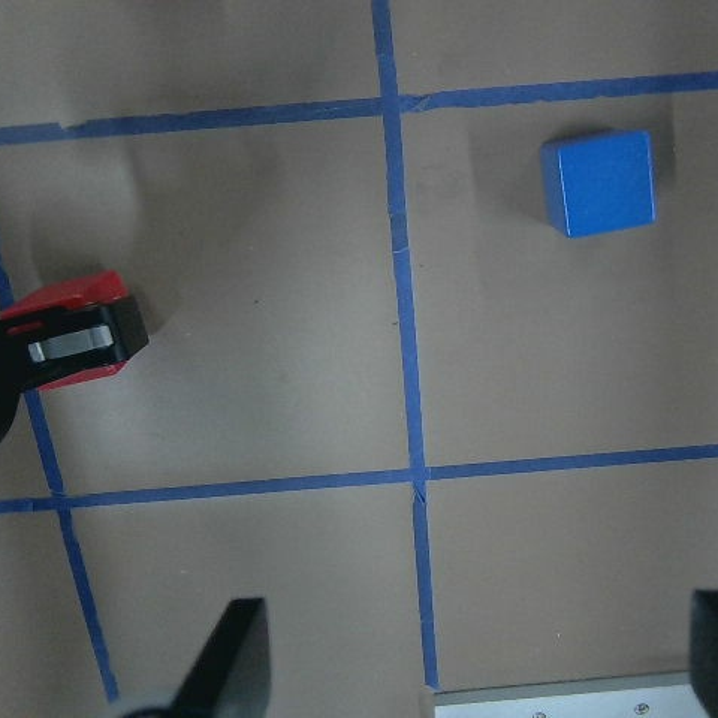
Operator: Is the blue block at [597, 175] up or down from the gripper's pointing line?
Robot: up
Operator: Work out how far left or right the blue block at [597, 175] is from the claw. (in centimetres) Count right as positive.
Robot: +7.8
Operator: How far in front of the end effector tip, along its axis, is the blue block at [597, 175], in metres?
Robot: 0.222
